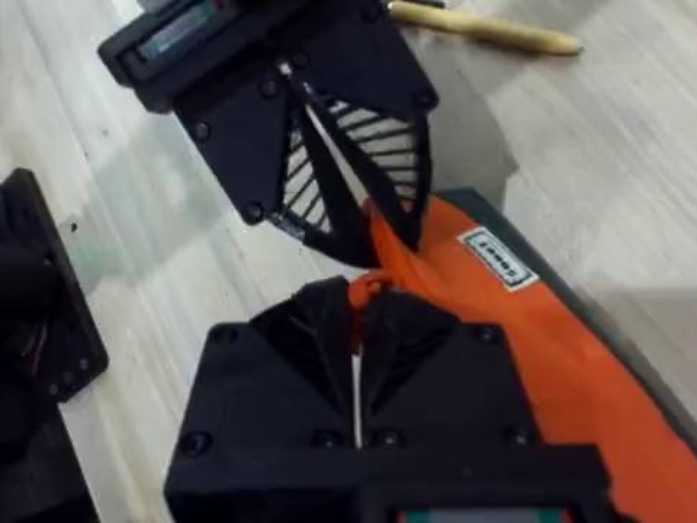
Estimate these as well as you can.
depth at the spot at pixel x=474, y=404 (cm): 12.2
true distance the spot at pixel x=474, y=404 to the spot at pixel x=51, y=179 (cm): 45.5
viewer distance to the spot at pixel x=51, y=179 (cm): 46.1
